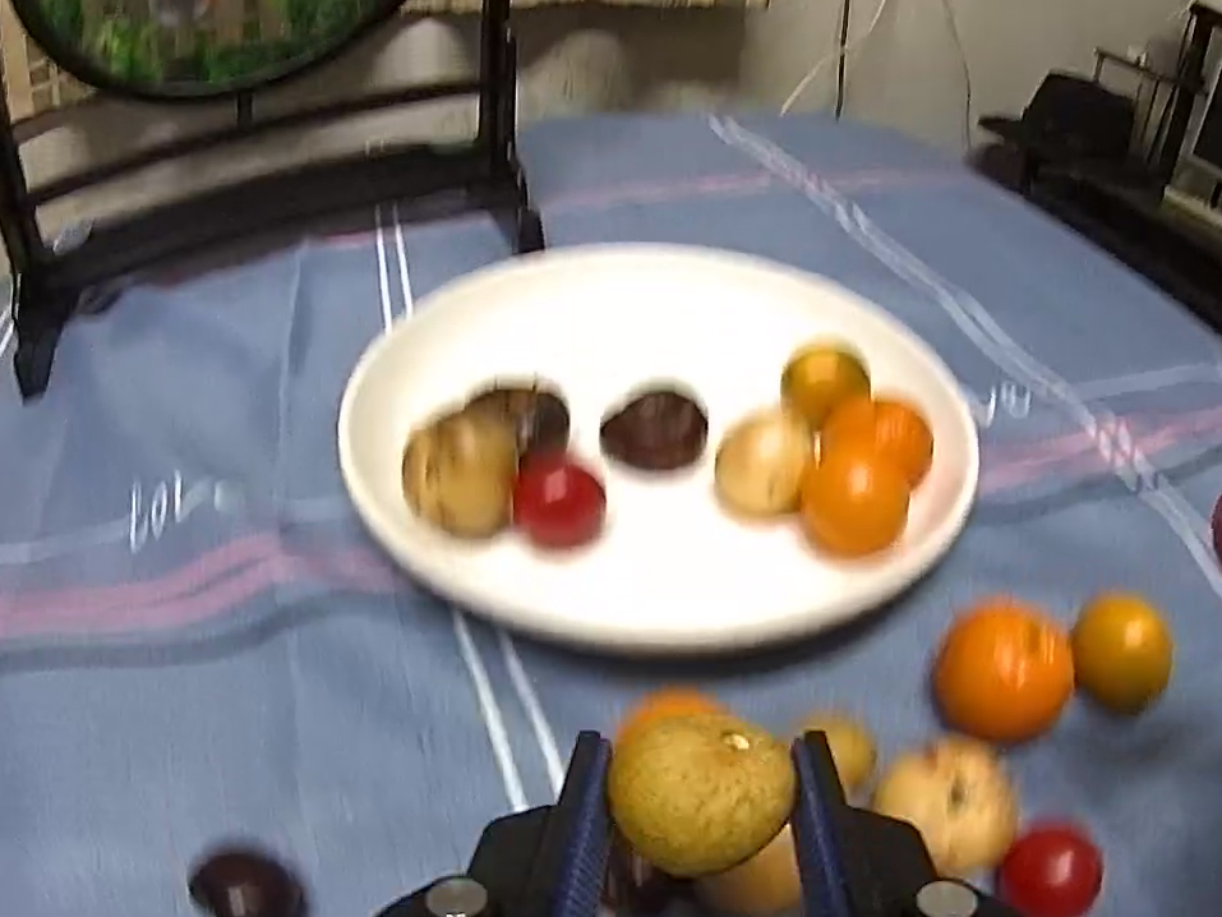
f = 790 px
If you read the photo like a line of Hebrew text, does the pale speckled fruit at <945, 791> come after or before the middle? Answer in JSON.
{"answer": "before"}

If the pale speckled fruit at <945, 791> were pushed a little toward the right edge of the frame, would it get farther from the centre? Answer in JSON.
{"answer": "yes"}

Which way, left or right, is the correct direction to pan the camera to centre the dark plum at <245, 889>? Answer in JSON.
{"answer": "left"}

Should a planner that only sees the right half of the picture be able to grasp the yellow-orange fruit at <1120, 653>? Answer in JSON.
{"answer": "yes"}

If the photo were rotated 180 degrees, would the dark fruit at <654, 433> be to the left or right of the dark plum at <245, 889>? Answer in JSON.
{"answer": "left"}

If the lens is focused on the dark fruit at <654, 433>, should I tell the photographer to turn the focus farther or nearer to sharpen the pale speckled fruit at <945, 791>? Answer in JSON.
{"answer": "nearer"}

